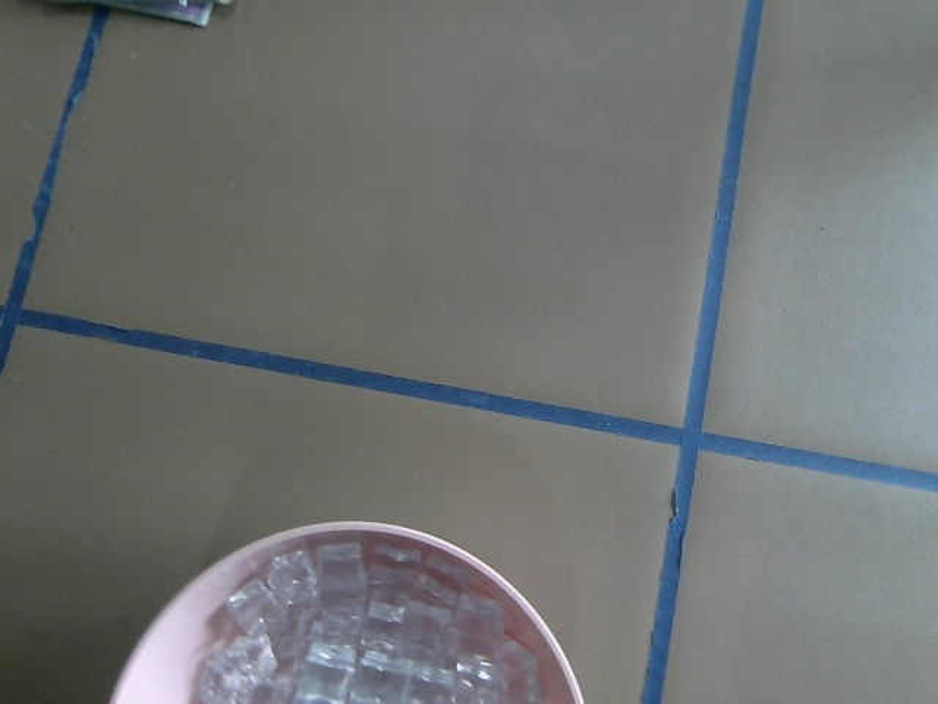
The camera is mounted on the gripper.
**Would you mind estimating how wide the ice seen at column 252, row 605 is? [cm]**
~2 centimetres

